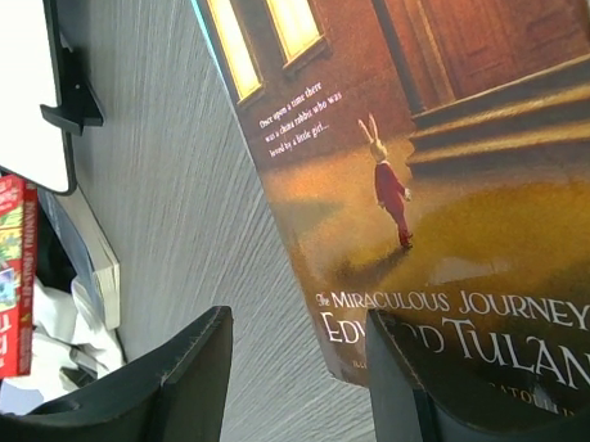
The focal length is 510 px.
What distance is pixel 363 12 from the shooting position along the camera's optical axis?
0.373ft

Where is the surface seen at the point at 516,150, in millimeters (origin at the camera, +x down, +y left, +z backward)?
(-13, -40, -91)

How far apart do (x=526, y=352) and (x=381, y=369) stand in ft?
0.105

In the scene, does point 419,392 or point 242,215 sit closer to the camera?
point 419,392

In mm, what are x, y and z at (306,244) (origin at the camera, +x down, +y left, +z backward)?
(8, -4, -171)

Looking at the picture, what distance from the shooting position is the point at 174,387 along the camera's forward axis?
0.083 meters

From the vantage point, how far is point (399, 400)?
93mm

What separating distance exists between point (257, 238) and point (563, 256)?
159 mm

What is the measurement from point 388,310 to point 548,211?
0.207 ft

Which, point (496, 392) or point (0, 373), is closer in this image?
point (496, 392)

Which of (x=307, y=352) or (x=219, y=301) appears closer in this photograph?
(x=307, y=352)

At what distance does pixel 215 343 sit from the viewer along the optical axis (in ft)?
0.386

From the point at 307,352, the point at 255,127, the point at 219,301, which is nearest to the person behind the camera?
the point at 255,127

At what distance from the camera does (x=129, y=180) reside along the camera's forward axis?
14.75 inches

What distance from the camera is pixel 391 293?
139mm

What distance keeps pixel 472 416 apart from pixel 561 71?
55mm

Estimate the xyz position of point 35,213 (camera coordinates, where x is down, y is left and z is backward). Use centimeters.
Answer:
(-0.7, 25.8, -50.5)

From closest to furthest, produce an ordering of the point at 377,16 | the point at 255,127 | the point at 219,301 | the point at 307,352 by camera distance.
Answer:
the point at 377,16 < the point at 255,127 < the point at 307,352 < the point at 219,301

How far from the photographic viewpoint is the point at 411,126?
0.112 meters

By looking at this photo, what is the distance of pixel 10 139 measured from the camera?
42.5cm

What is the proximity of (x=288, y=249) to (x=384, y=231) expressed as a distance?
0.188 ft

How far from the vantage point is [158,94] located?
0.906 ft
